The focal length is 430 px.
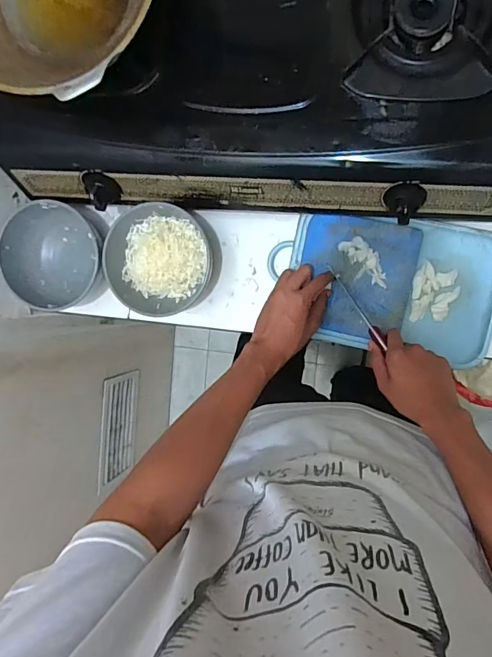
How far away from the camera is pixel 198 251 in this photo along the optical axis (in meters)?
0.65

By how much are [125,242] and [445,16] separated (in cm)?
51.2

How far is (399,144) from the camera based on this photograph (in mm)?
503

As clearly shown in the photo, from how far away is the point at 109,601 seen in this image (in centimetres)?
29.2

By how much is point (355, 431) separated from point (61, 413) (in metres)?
0.80

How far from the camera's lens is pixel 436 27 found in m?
0.48

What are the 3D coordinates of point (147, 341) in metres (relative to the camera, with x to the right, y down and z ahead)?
(-0.294, 0.041, 1.377)

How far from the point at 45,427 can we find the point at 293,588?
2.864 feet

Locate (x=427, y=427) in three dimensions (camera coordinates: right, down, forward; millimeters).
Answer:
(213, 116, 475)

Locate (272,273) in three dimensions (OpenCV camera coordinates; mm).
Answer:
(46, -84, 661)

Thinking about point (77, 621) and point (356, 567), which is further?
point (356, 567)

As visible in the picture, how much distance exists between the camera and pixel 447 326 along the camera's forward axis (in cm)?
60.0

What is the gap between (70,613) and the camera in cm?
27.7

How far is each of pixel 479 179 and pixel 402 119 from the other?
0.12m

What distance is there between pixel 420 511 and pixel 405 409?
156mm

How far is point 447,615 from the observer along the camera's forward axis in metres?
0.27

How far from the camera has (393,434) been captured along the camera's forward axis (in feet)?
1.64

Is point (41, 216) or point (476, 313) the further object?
point (41, 216)

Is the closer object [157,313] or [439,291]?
[439,291]

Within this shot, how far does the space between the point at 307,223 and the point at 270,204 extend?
0.07 metres

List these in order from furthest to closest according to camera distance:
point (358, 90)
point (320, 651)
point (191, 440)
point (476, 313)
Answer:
1. point (476, 313)
2. point (358, 90)
3. point (191, 440)
4. point (320, 651)

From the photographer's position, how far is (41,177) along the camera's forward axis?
645 mm

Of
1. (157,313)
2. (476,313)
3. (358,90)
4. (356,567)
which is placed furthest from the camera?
(157,313)
